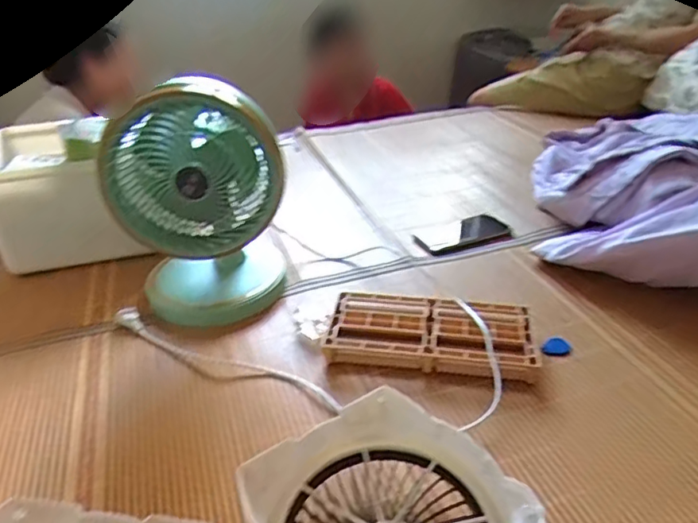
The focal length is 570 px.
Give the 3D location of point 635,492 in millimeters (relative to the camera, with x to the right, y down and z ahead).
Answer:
(281, 227, 561)

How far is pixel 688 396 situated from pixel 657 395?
3.4cm

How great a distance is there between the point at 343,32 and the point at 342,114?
24.5 cm

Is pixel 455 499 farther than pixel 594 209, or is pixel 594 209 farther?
pixel 594 209

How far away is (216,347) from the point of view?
776 millimetres

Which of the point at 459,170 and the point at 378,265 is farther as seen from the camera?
the point at 459,170

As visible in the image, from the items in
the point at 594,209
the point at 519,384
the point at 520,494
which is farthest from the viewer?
the point at 594,209

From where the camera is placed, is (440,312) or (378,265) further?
(378,265)

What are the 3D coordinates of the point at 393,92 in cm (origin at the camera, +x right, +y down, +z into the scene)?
(14.0, -52.7, 178.3)

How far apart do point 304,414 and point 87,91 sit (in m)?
1.487

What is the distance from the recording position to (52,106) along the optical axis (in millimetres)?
1578

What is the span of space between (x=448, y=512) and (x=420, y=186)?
0.752 metres

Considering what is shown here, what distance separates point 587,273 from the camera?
34.22 inches

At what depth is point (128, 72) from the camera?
1.713 metres

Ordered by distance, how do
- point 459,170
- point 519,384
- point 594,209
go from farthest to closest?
point 459,170
point 594,209
point 519,384

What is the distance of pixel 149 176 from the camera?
2.467ft

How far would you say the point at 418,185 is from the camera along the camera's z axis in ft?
3.874

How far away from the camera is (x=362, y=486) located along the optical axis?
59.2 centimetres

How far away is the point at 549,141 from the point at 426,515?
989 millimetres

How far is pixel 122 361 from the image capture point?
0.755 m

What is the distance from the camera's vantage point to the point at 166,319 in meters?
0.841

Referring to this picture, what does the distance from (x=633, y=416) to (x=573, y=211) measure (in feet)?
1.513

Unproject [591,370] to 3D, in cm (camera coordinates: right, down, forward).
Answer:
(30.2, 13.6, 71.3)
